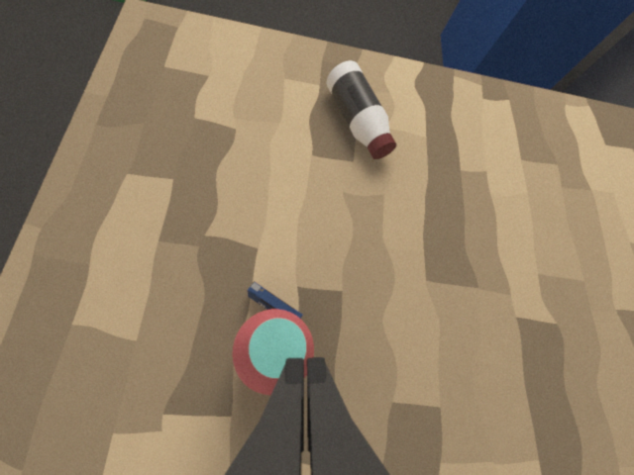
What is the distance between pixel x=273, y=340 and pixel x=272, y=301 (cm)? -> 10.5cm
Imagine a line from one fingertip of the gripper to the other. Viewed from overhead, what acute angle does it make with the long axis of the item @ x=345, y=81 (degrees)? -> 67 deg
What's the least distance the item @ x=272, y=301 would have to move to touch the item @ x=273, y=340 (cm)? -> 0.5cm
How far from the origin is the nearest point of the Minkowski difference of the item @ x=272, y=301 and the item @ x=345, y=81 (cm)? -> 19.1cm
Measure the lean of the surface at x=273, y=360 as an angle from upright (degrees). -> 90 deg
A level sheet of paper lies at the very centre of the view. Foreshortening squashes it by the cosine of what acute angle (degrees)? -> 23 deg
